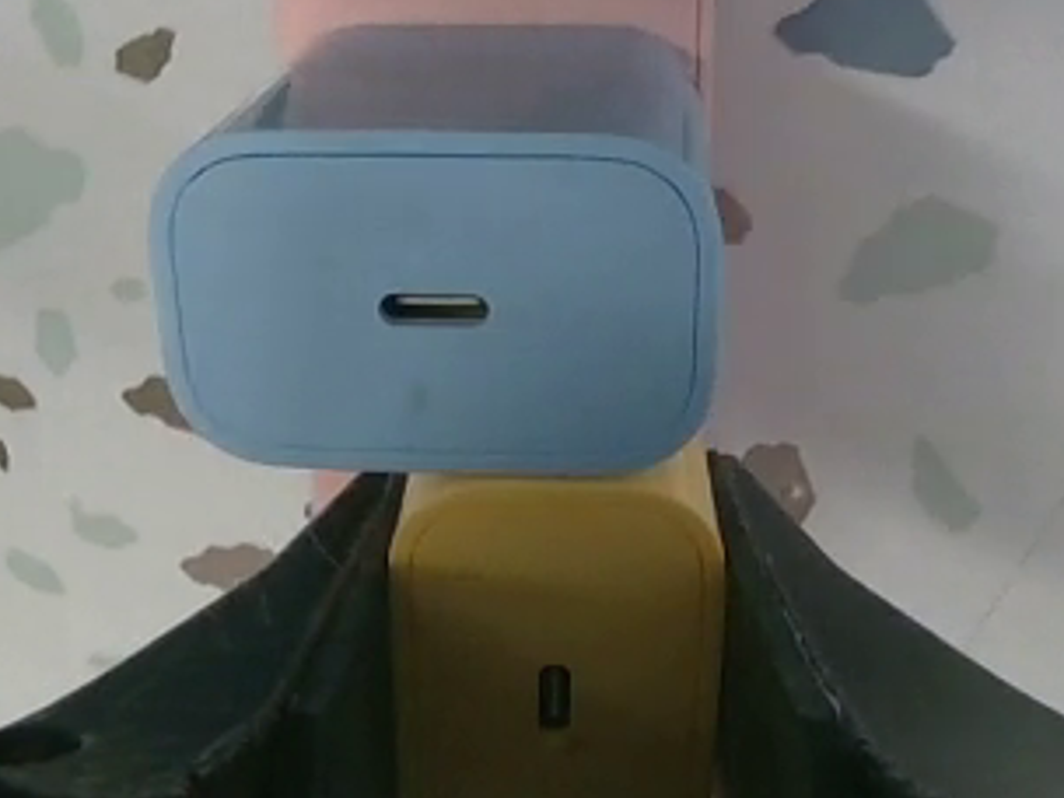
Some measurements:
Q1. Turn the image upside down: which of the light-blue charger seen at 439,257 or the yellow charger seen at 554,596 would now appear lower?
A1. the light-blue charger

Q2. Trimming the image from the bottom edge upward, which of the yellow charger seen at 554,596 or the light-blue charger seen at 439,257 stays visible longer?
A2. the light-blue charger

